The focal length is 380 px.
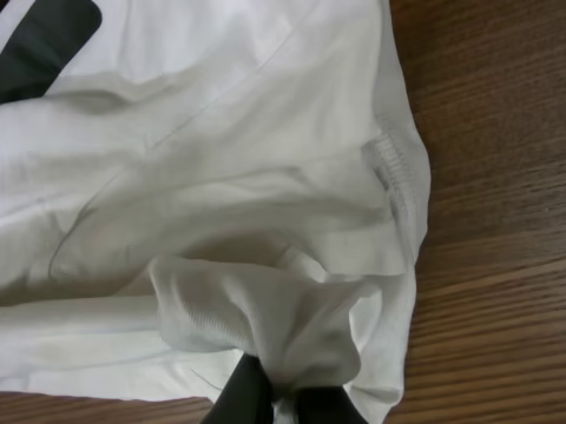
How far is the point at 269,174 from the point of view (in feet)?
0.542

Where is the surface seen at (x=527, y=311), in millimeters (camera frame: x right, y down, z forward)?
(116, 47, 178)

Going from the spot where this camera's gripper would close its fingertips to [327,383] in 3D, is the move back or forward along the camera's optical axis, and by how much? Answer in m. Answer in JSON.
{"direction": "back", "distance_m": 0.028}

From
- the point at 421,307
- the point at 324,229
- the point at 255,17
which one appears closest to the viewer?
the point at 255,17

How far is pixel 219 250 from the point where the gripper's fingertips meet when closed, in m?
0.094

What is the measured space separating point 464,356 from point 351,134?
0.131 meters

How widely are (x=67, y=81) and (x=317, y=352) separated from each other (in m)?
0.163

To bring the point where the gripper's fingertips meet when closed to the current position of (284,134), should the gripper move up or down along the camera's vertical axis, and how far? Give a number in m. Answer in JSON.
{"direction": "up", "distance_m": 0.066}

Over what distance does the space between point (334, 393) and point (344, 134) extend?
10.4 cm

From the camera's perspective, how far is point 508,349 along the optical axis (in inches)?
7.35

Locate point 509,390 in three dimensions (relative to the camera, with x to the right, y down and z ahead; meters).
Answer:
(0.118, 0.093, 0.195)

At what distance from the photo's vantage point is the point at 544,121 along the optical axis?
0.150 metres

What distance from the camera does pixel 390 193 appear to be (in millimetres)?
155

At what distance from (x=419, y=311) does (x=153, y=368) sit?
0.145 metres

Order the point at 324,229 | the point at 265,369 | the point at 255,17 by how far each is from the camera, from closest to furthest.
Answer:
the point at 265,369 → the point at 255,17 → the point at 324,229

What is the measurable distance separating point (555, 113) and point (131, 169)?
0.596ft

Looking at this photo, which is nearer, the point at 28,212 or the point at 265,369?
the point at 265,369

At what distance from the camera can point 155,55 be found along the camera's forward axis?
15.3cm

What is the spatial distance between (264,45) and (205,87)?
0.030m

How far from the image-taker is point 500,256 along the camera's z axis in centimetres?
17.1

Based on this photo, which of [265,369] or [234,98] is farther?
[234,98]

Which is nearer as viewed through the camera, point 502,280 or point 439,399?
point 502,280

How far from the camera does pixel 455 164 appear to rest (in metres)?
0.161

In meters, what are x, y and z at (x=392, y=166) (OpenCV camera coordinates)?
(0.044, -0.018, 0.152)

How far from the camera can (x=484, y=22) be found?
0.142 m

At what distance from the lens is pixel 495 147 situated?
0.156m

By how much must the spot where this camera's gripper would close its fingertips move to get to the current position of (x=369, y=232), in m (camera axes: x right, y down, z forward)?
(0.035, -0.026, 0.064)
